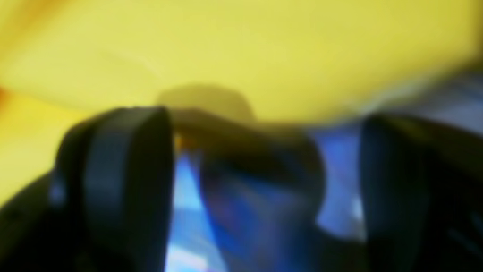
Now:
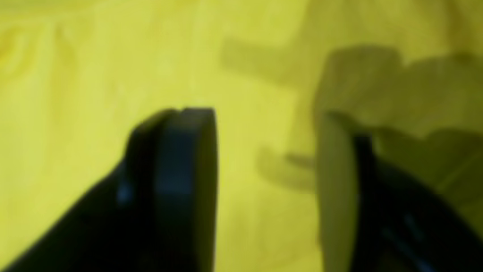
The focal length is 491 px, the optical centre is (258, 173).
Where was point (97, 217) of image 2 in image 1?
on the gripper
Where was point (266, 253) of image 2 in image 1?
out of view
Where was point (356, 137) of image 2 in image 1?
on the gripper
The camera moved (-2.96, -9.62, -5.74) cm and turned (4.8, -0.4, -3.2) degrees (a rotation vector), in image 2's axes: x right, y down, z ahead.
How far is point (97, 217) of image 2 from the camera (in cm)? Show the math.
Match in image 1: it moves with the camera, so can't triangulate
Estimated depth ≈ 8.2 cm
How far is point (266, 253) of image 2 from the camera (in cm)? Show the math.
Match in image 1: out of view, so can't triangulate
Estimated depth ≈ 19.5 cm
